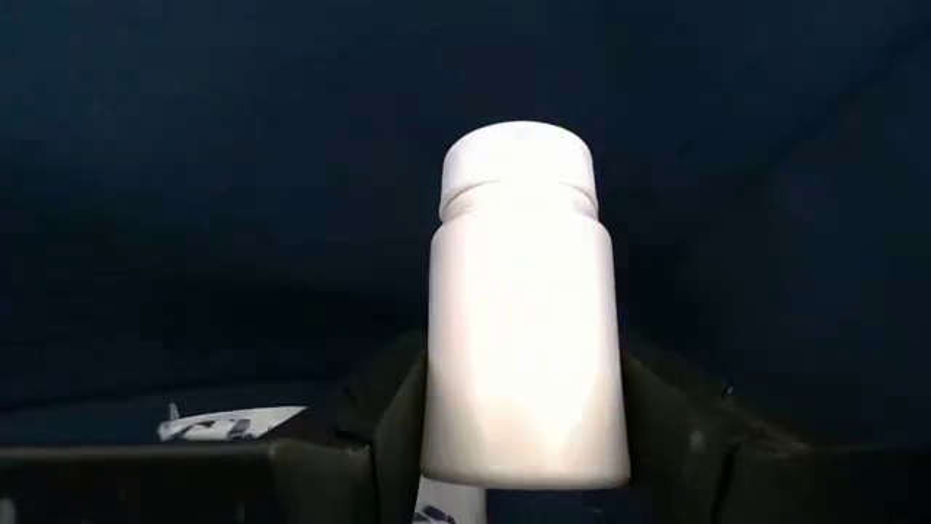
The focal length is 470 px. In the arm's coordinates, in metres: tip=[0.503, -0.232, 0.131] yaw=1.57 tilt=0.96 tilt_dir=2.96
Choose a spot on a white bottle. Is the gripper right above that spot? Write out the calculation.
White bottle: at (520, 315)
Where the gripper would land: (513, 344)
Error right in the image ≈ -0.008 m
Error up in the image ≈ -0.005 m (measured in the arm's xy plane; from this camera angle, the point appears above the landing spot)
Image right, in the arm's axes = (cos(yaw), sin(yaw)) = (cos(1.57), sin(1.57)) = (0.001, 1.000)
Image up, in the arm's axes = (-sin(yaw), cos(yaw)) = (-1.000, 0.001)
Move = error right × image right + error up × image up = -0.008 × (0.001, 1.000) + (-0.005) × (-1.000, 0.001) = (0.005, -0.008) m
Target = tip + move = (0.503, -0.232) + (0.005, -0.008) = (0.508, -0.240) m
Length of the move = √(0.005² + (-0.008)²) = 0.009 m
Lined up (within 0.02 m)? 0.009 < 0.02, so yes
